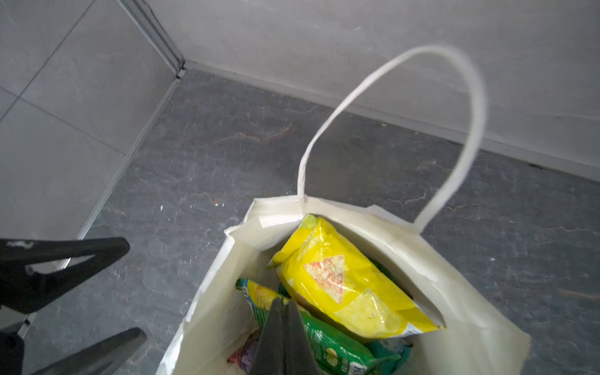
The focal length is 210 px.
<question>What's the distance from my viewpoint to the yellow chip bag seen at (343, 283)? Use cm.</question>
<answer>18.8 cm</answer>
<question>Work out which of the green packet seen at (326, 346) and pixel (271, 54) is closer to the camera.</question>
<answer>the green packet seen at (326, 346)</answer>
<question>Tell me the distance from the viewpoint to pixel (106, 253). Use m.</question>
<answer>0.140 m</answer>
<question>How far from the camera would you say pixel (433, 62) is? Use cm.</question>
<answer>32.8 cm</answer>
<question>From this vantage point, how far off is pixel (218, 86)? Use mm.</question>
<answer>517 mm</answer>
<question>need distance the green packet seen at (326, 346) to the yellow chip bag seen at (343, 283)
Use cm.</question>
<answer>6.0 cm</answer>
